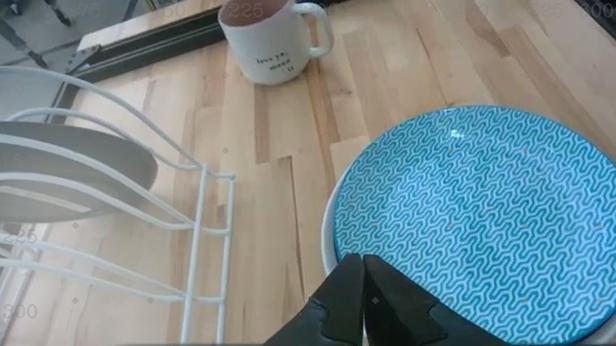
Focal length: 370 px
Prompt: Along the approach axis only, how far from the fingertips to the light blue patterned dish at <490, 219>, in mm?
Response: 169

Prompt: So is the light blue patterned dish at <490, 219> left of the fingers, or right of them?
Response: right

